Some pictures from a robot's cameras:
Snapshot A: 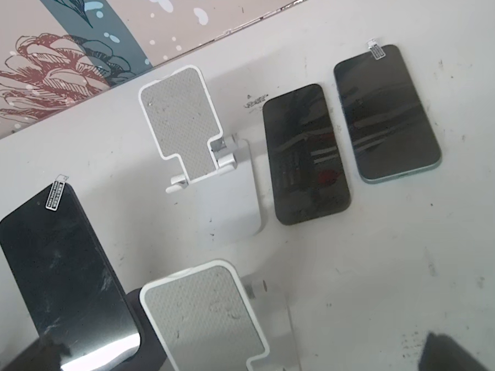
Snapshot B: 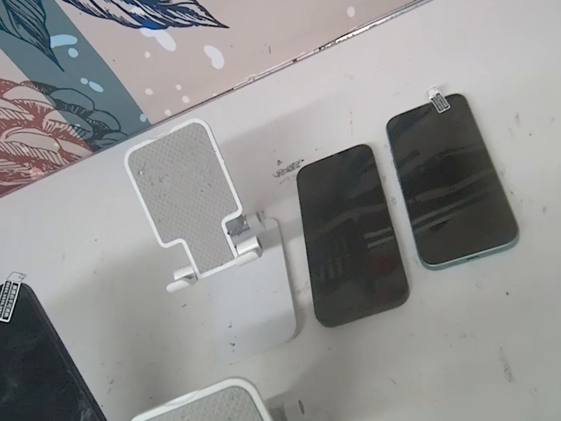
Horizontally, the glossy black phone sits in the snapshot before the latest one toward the right.
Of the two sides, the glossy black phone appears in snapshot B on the right.
